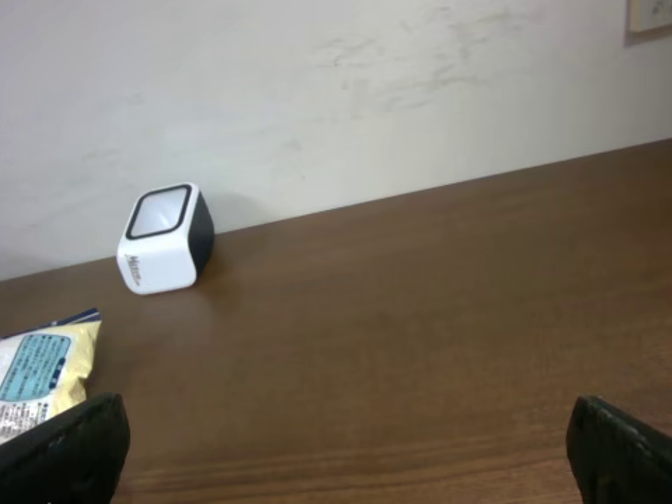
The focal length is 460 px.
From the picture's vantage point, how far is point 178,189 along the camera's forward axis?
578mm

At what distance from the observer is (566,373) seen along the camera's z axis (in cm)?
30.1

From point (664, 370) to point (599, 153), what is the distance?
1.307 ft

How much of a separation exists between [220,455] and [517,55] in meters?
0.530

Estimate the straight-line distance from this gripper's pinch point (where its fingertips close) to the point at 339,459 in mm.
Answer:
215

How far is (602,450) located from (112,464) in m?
0.094

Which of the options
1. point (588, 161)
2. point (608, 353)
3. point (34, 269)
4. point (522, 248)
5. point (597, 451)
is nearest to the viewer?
point (597, 451)

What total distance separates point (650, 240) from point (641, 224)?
29mm

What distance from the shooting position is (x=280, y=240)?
593 millimetres

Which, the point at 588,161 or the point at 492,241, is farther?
the point at 588,161

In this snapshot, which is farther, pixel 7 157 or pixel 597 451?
pixel 7 157

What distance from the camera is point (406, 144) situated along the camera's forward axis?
23.38 inches

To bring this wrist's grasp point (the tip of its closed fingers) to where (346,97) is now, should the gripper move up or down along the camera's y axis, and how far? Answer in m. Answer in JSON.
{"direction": "up", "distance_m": 0.227}

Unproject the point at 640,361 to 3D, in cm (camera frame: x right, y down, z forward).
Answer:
(20.2, 7.3, 29.4)

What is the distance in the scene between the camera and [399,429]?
0.296m

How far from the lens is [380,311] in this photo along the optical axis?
412 mm

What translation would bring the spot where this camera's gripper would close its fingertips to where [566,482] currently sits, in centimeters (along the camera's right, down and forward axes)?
(12.2, 8.9, 14.5)

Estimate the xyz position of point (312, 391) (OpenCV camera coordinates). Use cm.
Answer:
(-1.7, 10.6, 34.5)

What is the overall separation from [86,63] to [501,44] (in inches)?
19.75

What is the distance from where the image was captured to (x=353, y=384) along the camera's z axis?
1.119ft

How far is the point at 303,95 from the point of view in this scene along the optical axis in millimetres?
565

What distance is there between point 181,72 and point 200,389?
386mm

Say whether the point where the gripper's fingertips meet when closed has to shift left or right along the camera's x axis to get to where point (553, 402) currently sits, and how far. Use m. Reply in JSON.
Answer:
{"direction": "right", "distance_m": 0.136}

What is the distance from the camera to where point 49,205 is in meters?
0.644

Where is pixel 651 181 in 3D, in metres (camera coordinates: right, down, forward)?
(0.354, -0.079, 0.497)

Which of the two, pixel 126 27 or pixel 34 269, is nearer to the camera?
pixel 126 27

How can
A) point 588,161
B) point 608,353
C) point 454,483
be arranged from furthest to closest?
point 588,161
point 608,353
point 454,483
